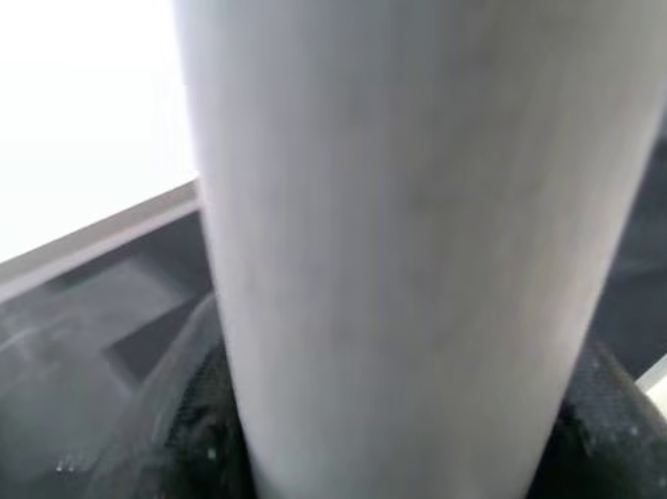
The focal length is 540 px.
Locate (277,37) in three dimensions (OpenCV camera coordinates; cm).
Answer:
(-0.4, -1.6, 4.1)

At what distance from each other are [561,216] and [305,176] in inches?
0.92

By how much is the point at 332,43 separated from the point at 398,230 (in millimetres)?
17

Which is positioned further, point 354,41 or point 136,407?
point 136,407

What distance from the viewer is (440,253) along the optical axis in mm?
49

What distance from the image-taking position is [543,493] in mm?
63

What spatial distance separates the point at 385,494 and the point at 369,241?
0.086ft

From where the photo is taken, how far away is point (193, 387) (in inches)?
2.47

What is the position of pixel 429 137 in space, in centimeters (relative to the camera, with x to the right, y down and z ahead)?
(0.8, -0.9, 4.3)

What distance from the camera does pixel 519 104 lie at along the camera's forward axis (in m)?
0.04

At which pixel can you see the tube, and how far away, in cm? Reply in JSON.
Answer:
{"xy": [430, 208], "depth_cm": 4.6}

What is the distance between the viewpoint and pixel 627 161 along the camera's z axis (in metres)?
0.05

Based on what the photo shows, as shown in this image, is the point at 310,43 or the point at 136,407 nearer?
the point at 310,43

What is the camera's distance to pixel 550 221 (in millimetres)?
49

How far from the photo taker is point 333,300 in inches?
2.06

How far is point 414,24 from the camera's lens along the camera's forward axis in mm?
39

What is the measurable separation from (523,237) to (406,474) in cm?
2.6

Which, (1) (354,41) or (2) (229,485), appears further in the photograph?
(2) (229,485)
